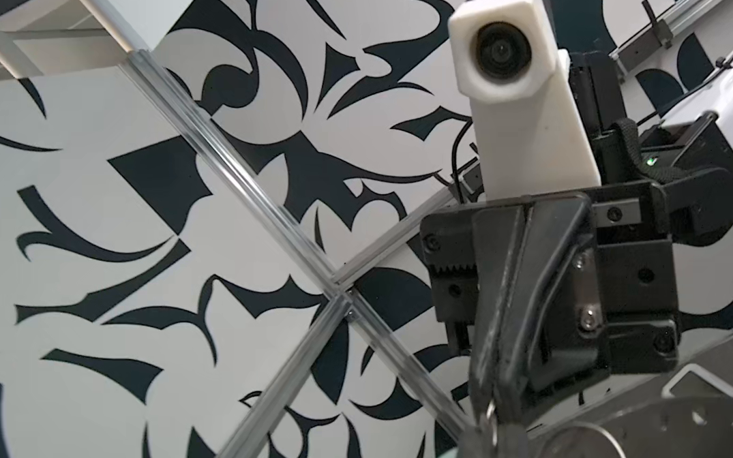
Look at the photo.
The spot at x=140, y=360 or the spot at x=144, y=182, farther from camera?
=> the spot at x=144, y=182
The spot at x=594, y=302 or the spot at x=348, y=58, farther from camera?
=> the spot at x=348, y=58
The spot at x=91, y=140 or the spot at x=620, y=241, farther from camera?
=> the spot at x=91, y=140
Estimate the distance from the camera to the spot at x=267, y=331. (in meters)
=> 0.800 m
